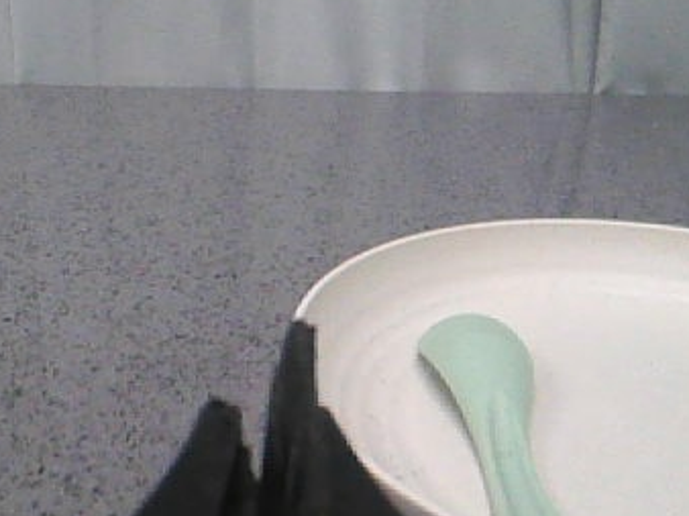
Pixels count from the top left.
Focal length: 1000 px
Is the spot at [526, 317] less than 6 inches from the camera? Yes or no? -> no
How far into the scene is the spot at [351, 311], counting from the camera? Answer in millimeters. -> The depth is 342 millimeters.
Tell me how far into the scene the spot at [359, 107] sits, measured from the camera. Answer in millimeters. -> It's roughly 723 millimeters from the lens.
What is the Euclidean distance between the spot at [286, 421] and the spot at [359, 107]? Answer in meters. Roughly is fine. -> Around 0.62 meters.
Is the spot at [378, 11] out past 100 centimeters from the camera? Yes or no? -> no
